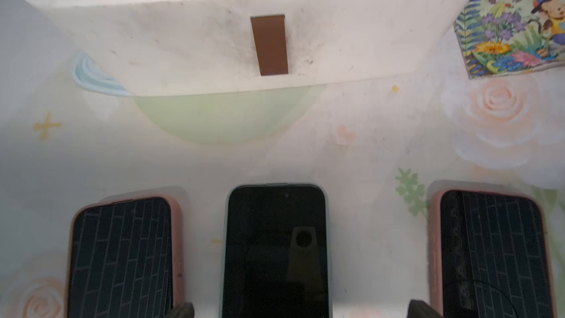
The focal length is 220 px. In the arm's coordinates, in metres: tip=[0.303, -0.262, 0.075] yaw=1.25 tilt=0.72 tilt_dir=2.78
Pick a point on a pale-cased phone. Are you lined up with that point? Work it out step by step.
Pale-cased phone: pixel (275, 269)
Where the gripper would land, going straight down: (298, 282)
Offset right in the picture ≈ -0.015 m
Offset up in the picture ≈ 0.009 m
Picture right, in the arm's axes = (cos(yaw), sin(yaw)) = (cos(1.25), sin(1.25)) = (0.315, 0.949)
Picture up, in the arm's axes = (-sin(yaw), cos(yaw)) = (-0.949, 0.315)
Move = offset right * picture right + offset up * picture up = -0.015 * (0.315, 0.949) + 0.009 * (-0.949, 0.315) = (-0.013, -0.011) m
Goal = tip + move = (0.303, -0.262) + (-0.013, -0.011) = (0.290, -0.273) m
Length of the move = sqrt((-0.013)^2 + (-0.011)^2) = 0.017 m
Lined up (within 0.02 m)? 0.017 < 0.02, so yes
